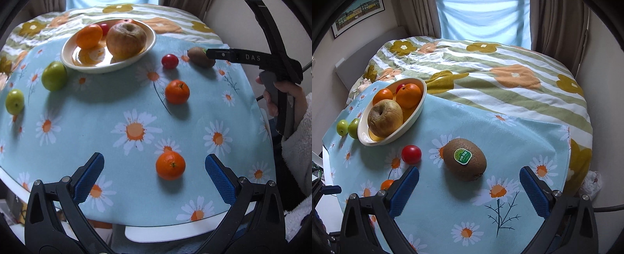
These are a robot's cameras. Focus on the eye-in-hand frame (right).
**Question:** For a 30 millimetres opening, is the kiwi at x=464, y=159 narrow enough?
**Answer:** nope

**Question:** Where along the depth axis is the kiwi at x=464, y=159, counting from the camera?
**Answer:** 13.9 centimetres

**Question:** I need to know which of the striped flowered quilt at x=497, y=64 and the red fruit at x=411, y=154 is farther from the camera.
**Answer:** the striped flowered quilt

